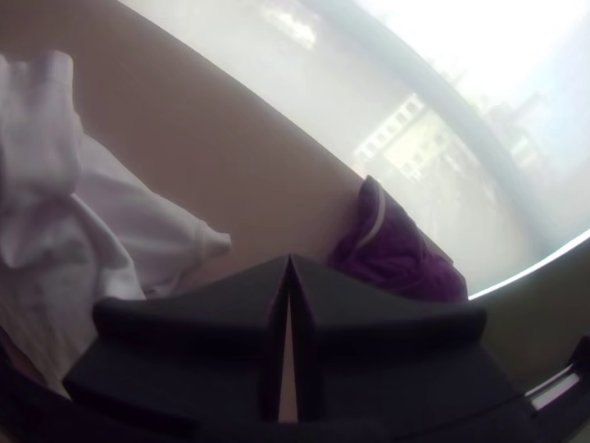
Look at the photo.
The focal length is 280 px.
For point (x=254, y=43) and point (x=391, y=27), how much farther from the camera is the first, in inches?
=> 4.2 inches
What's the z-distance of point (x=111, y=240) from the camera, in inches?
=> 6.0 inches
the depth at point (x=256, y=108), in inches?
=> 16.2 inches
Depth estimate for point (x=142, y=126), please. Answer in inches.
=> 11.5 inches
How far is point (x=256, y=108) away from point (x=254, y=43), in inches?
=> 8.8 inches
